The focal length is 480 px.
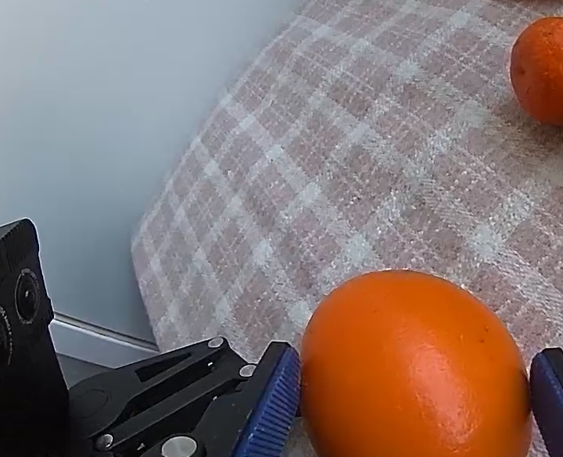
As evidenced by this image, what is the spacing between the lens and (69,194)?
1.293ft

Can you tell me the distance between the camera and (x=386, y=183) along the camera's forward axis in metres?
0.208

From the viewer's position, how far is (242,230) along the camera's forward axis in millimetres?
273

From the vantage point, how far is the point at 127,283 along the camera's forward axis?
1.524ft

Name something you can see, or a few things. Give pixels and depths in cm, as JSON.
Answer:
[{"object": "big orange", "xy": [415, 396], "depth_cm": 9.7}]

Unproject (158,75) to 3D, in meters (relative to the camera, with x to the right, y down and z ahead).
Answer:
(-0.105, -0.121, 0.371)

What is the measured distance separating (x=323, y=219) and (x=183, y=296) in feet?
0.383

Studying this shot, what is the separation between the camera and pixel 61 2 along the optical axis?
308mm

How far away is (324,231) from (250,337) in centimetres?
6.4

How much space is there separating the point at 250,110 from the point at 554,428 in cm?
28.2

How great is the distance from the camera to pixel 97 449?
0.500 ft

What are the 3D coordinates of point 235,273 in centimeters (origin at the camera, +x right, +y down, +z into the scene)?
(-2.5, 2.4, 26.3)

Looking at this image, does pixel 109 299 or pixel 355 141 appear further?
pixel 109 299

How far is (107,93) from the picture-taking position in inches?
14.27

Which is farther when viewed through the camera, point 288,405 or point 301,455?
point 301,455

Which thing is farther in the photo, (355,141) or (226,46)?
(226,46)

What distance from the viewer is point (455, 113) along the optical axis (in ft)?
0.643

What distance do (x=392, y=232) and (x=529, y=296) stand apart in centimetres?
6.7
